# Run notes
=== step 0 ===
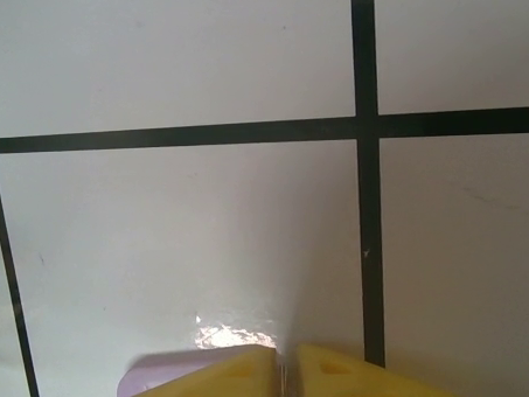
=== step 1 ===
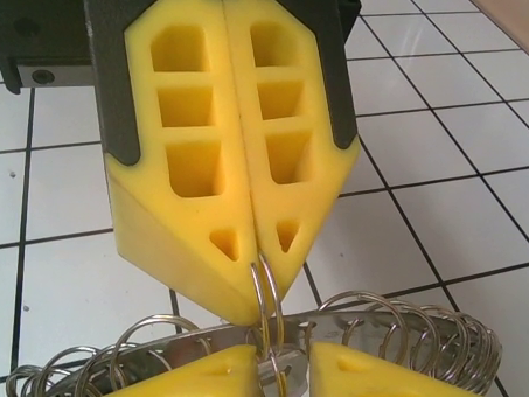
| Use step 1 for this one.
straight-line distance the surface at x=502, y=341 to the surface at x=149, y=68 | 33.1 centimetres |
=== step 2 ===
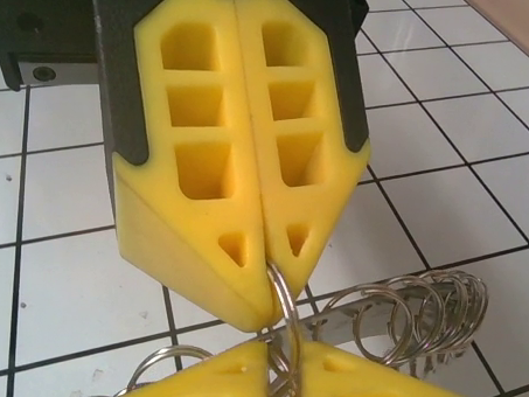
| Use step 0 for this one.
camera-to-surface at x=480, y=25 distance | 6.9 centimetres |
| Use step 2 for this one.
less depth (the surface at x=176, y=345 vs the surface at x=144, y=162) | the surface at x=144, y=162 |
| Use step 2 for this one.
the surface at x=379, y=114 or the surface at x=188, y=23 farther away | the surface at x=379, y=114 |
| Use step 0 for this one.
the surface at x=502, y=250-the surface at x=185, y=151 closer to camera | the surface at x=502, y=250 |
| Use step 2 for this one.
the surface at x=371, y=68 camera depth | 54.1 centimetres |
